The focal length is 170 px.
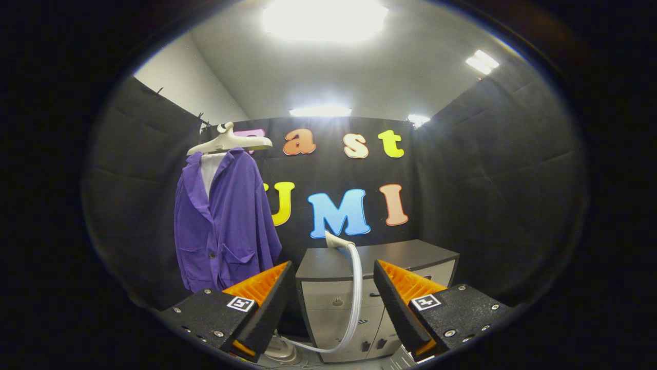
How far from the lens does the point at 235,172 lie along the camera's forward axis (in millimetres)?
453

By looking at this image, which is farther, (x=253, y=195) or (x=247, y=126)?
(x=247, y=126)

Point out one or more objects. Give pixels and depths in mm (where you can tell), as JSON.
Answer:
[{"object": "grey cabinet", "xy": [378, 255], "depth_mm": 574}, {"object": "purple jacket", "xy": [224, 218], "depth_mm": 406}, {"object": "pale hanger", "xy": [229, 142]}]

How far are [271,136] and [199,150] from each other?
2.368 ft

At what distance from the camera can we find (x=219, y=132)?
0.504 m

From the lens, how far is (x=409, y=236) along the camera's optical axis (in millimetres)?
958

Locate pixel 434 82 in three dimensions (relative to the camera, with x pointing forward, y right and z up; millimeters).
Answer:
(1920, 1766, 2195)

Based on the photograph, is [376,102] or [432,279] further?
[376,102]

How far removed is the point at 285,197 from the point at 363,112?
3.182 metres

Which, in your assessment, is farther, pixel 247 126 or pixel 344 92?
pixel 344 92

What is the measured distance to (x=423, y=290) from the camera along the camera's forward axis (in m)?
0.078

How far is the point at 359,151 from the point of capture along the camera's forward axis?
3.652ft

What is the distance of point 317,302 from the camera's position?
38.6 cm

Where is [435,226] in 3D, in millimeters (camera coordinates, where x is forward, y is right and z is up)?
(915, 649, -254)

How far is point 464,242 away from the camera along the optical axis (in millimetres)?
687

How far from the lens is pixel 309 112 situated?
3.110 metres

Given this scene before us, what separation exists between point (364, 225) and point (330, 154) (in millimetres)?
569

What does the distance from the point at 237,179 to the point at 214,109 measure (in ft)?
8.502
